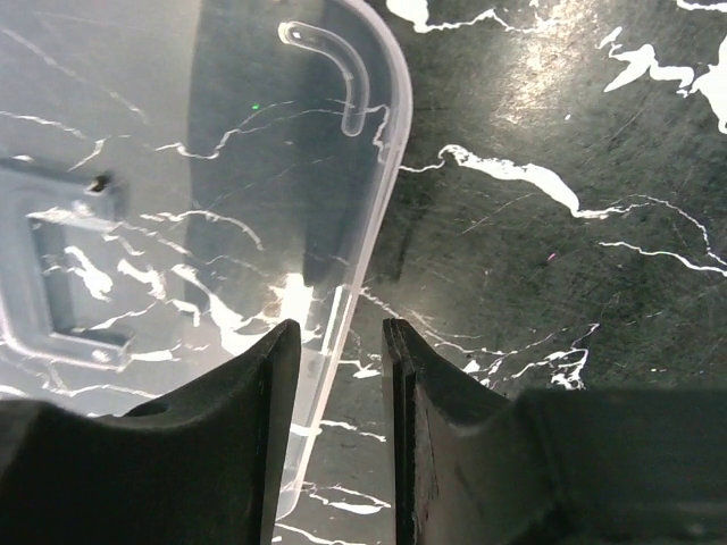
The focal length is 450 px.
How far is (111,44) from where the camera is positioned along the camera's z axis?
4.62 inches

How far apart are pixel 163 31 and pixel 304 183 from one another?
0.178ft

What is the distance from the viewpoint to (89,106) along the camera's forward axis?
0.415 ft

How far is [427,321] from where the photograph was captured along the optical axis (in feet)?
0.554

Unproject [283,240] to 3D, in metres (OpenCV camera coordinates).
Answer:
(-0.027, -0.012, 0.150)

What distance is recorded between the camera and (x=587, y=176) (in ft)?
0.444

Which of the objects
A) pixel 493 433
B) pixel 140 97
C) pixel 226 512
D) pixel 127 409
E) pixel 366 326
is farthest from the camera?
pixel 127 409

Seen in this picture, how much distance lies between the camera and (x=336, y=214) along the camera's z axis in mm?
144

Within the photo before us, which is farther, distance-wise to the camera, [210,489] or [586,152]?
[586,152]

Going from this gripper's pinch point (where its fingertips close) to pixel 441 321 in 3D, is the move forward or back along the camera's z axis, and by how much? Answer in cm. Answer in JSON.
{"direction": "forward", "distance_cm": 1.9}

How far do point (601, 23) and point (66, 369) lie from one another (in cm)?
22.7

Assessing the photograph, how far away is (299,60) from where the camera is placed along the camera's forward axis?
4.67 inches

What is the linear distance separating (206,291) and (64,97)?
7.3cm

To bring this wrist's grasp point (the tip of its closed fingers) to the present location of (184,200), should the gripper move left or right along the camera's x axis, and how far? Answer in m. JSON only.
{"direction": "left", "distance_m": 0.049}

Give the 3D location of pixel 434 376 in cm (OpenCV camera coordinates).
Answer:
(1.5, 2.1, 9.3)

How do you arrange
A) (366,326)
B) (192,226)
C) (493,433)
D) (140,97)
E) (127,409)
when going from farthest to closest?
(127,409)
(366,326)
(192,226)
(140,97)
(493,433)

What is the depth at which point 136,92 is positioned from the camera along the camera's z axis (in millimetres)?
124

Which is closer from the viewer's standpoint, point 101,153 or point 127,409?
point 101,153

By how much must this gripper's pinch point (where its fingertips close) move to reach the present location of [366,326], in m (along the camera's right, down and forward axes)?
(0.009, 0.002, 0.021)

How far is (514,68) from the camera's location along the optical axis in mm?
119

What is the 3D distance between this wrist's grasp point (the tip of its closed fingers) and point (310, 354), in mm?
36

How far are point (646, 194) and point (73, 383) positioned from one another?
0.765 ft

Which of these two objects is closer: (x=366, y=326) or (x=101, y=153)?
(x=101, y=153)

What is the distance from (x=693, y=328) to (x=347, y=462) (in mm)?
161

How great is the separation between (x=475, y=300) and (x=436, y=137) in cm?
6.2

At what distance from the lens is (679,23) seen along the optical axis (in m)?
0.112

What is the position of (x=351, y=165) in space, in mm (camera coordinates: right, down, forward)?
(-4, -34, 135)
